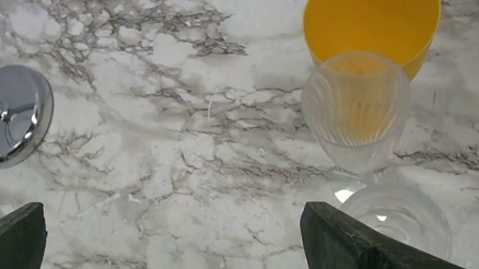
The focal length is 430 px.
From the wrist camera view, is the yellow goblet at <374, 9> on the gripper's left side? No
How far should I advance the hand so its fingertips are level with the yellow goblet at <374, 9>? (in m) 0.188 meters or so.
